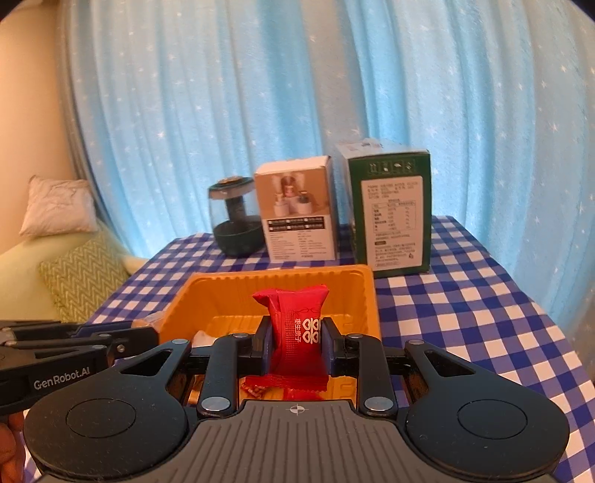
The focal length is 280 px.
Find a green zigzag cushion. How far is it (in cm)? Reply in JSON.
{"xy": [79, 279], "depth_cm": 94.2}
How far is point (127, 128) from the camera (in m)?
0.968
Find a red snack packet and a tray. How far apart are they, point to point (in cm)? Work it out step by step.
Red snack packet: at (296, 359), depth ≈ 12.7 cm
Tray: at (218, 304), depth ≈ 42.0 cm
Difference in the image plane ≈ 12.5 cm
Depth difference = 42.0 − 12.7 = 29.3 cm
Total distance = √(difference in the image plane² + depth difference²) = √(12.5² + 29.3²) = 31.9 cm
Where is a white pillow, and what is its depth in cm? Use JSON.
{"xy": [58, 207], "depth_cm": 97.6}
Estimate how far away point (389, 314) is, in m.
0.372
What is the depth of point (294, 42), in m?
0.636
